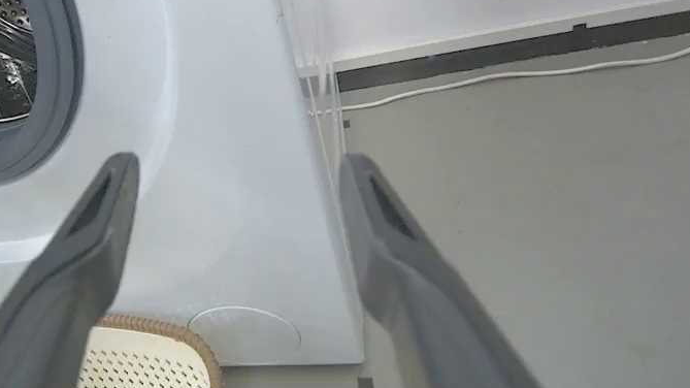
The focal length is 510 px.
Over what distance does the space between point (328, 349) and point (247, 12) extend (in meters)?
0.366

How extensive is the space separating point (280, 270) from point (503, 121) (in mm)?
521

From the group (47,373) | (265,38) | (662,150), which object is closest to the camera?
(47,373)

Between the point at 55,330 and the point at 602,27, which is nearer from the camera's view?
the point at 55,330

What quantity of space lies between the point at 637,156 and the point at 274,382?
1.796 ft

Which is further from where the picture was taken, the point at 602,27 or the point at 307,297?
the point at 602,27

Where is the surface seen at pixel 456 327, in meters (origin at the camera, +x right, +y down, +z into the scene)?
(0.015, 0.019, 0.081)

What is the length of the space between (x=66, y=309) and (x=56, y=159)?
1.173 feet

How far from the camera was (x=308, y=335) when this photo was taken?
513 millimetres

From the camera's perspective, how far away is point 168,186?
1.190ft

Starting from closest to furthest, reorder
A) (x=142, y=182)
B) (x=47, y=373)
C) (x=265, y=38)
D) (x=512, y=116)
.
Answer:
(x=47, y=373), (x=265, y=38), (x=142, y=182), (x=512, y=116)

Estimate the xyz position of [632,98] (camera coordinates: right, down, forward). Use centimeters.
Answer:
(40.9, -14.2, 82.4)

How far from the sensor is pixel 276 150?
13.56 inches

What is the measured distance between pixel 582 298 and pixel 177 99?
19.59 inches

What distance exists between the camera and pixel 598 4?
0.859 meters

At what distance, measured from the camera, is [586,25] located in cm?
87.0

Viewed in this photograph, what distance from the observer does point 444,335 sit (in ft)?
0.262

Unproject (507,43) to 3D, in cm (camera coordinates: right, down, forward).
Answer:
(26.4, -25.1, 89.2)

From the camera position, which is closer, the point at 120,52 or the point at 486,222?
the point at 120,52

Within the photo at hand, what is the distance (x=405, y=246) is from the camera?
9.2 centimetres

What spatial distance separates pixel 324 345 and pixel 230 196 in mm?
220

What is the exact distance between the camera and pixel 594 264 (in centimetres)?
64.5

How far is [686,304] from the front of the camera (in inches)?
23.64
